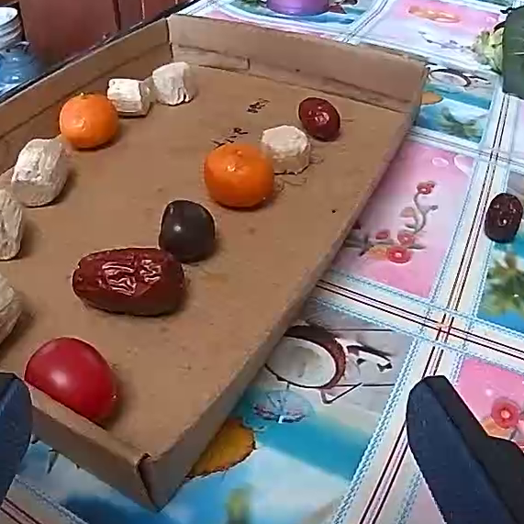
(1) Would it be wrong to say the red date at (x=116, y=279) is in the left half of the picture?
Solution: No.
(2) If a pointer landed on the red date when it was meant for the red round fruit at (x=319, y=117), which direction would correct it, left or right?
Solution: Right.
(3) Which side of the red tomato at (x=65, y=370) do I nudge, left or right, so it ends up closer to the middle of the image?
Solution: Left.
(4) If the only one of the red date and the red round fruit at (x=319, y=117) left unmoved is the one nearest the lens, is the red round fruit at (x=319, y=117) left unmoved?
Solution: No.
(5) If this photo were rotated 90 degrees counterclockwise, would the red round fruit at (x=319, y=117) be above or below the red tomato at (x=65, y=370)?
Solution: Above.
